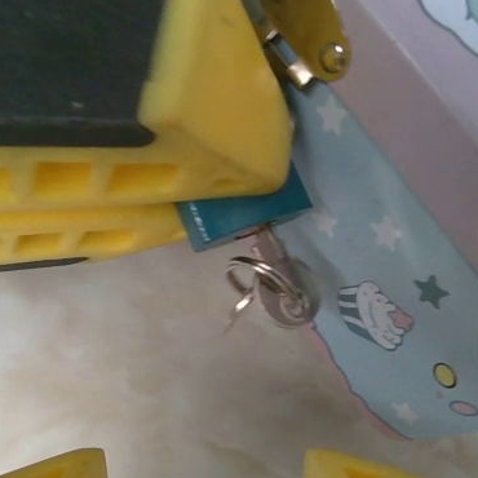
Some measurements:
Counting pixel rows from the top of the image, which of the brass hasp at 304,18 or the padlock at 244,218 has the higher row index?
the padlock
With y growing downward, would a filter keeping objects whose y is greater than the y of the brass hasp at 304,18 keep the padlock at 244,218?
yes
